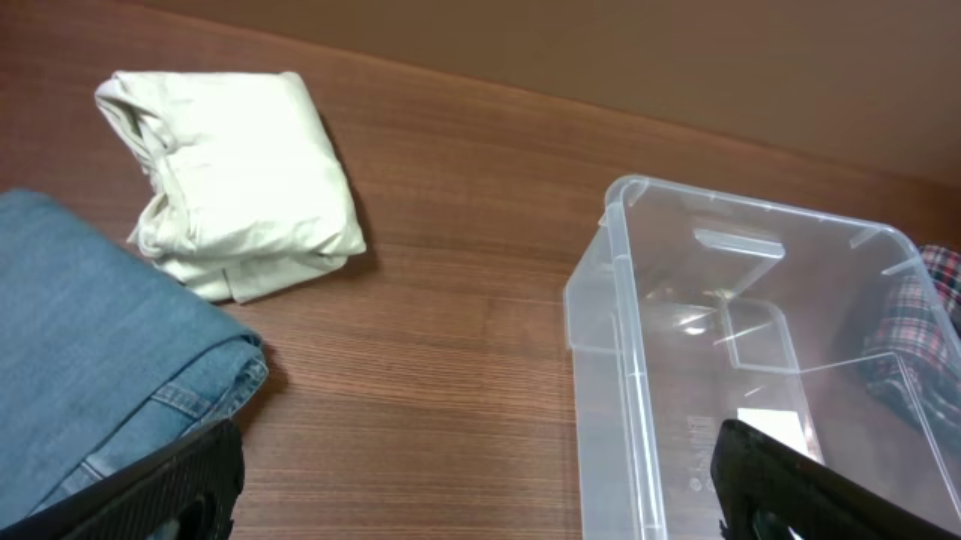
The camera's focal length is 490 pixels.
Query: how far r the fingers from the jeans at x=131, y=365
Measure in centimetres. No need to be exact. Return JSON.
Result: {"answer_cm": 30}
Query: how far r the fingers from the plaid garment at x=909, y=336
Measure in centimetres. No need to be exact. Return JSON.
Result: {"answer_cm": 43}
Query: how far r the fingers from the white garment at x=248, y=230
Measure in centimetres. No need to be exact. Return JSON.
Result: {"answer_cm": 30}
